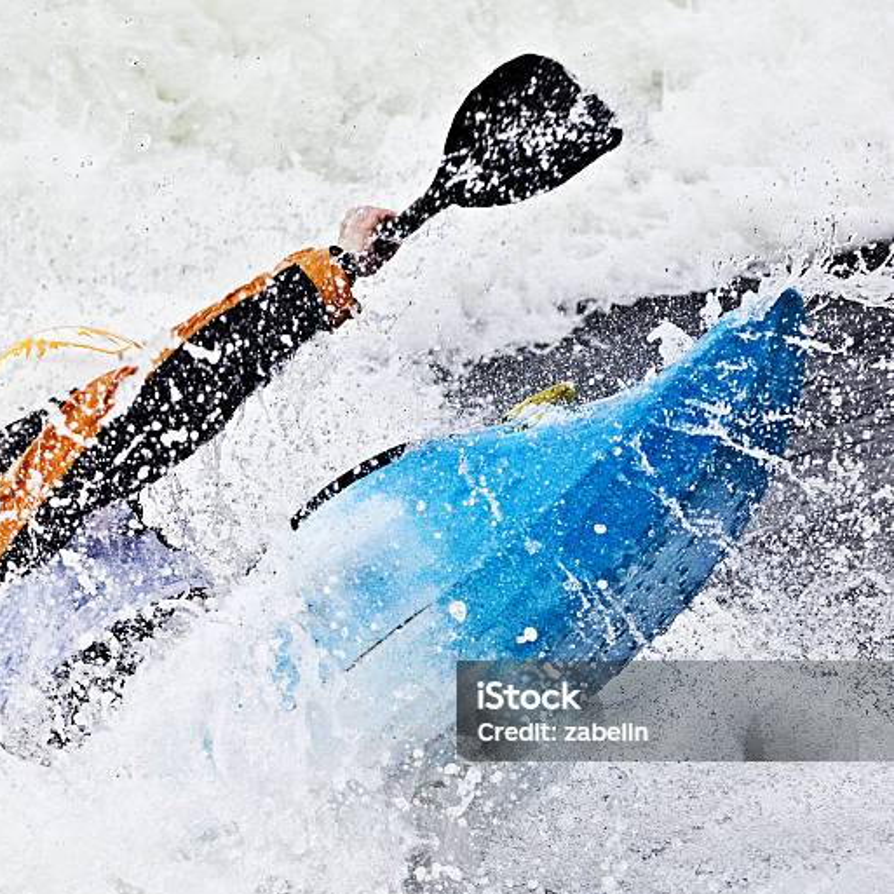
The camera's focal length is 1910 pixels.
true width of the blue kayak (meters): 0.57
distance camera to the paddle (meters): 4.22
